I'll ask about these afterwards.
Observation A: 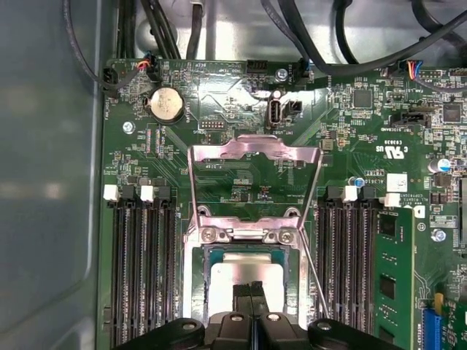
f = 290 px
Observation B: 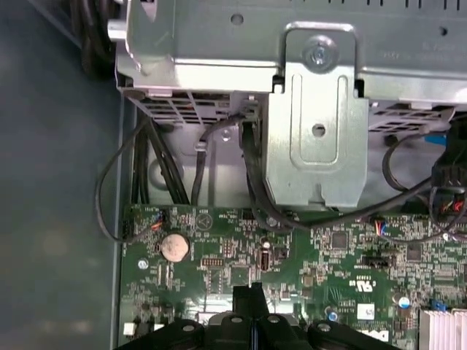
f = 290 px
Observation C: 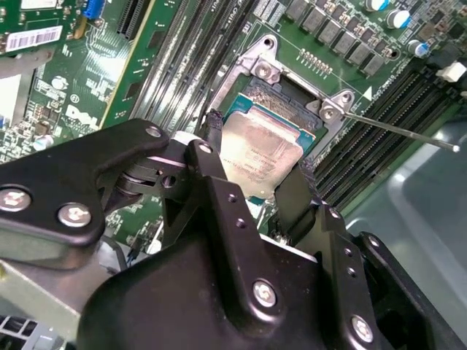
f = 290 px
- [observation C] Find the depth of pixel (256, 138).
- ~14.1 cm.
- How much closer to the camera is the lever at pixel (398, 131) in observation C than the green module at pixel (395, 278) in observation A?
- 2.7 cm.
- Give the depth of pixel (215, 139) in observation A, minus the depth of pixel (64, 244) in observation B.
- 4.2 cm.
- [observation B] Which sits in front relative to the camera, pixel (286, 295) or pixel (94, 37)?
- Pixel (94, 37).
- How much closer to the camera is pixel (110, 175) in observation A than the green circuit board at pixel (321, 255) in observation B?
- 4.0 cm.
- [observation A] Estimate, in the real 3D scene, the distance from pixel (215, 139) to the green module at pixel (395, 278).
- ~12.9 cm.
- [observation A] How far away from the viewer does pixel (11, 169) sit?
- ~10.7 cm.
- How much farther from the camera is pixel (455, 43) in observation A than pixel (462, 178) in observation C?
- 2.6 cm.
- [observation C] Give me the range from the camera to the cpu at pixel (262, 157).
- ~14.6 cm.
